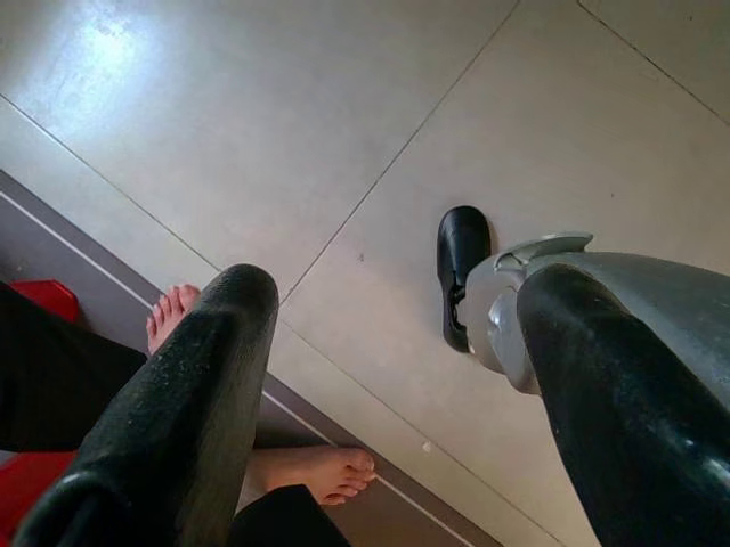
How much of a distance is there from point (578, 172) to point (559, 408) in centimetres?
60.4

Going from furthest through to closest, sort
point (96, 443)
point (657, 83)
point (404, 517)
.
point (404, 517)
point (657, 83)
point (96, 443)

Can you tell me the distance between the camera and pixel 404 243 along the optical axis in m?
0.651

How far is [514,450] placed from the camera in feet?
2.189

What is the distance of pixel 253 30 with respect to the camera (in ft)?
2.071

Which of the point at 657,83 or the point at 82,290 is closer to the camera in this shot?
the point at 657,83

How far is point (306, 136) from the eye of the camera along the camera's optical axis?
636mm

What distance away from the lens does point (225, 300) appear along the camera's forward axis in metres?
0.081

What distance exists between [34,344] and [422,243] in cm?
45.4

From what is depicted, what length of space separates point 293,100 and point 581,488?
635 millimetres

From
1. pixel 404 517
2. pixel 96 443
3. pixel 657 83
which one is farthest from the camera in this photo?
pixel 404 517

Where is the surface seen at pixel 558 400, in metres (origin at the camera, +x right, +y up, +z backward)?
(0.033, -0.023, -0.084)

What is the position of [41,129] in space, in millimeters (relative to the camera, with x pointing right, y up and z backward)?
(-489, 210, -675)

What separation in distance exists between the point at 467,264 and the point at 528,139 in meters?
0.186

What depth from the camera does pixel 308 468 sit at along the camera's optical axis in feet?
2.079

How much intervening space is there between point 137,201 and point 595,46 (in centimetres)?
66.3

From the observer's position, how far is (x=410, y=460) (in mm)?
681

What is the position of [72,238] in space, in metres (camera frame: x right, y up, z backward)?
(-0.452, 0.050, -0.688)

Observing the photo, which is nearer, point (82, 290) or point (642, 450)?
point (642, 450)

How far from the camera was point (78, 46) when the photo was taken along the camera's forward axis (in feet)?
2.161

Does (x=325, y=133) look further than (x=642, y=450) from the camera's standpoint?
Yes

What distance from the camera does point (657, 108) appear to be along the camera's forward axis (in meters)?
0.604

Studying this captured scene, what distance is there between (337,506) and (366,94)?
0.596 meters
